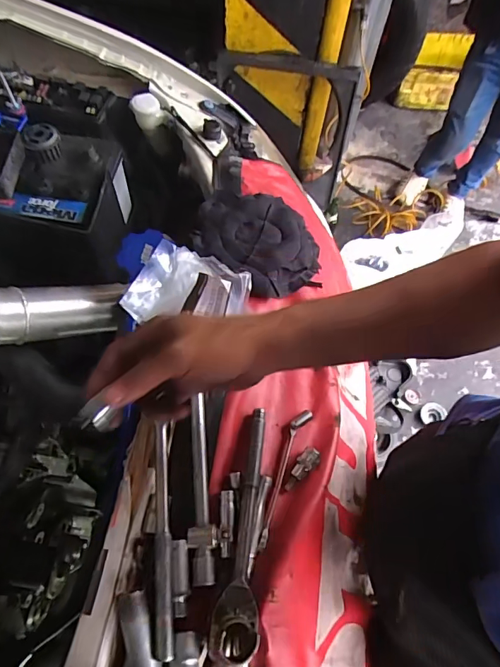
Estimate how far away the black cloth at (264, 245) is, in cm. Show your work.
Edges: (193, 247), (319, 247)
True size ≈ 18.2 cm
Size in the image = 319 - 193 = 126 px
Focal length ≈ 450 px
Depth = focal length · true size / size in the image = 450 · 18.2 / 126 = 65.0 cm
